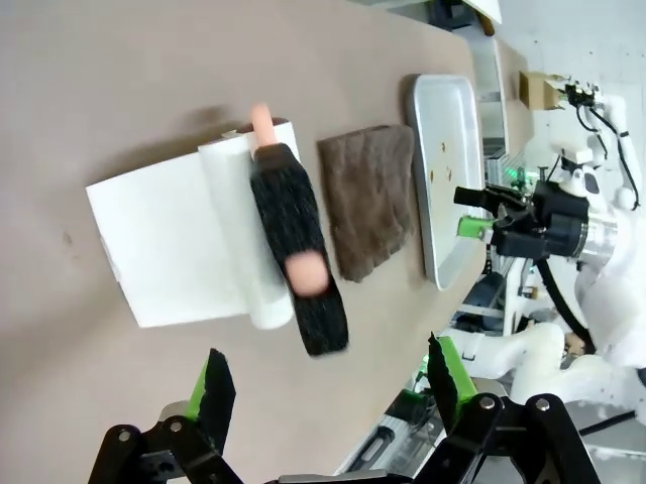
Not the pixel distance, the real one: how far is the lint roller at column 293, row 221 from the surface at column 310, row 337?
5.1 cm
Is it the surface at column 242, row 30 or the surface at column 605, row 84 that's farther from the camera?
the surface at column 605, row 84
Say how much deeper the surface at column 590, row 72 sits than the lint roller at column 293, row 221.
237.0 cm
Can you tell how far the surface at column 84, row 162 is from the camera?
18.5 cm
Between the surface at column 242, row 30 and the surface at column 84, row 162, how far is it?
17.3 cm
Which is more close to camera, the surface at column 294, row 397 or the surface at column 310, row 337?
the surface at column 310, row 337
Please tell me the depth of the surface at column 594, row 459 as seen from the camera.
230.3 cm
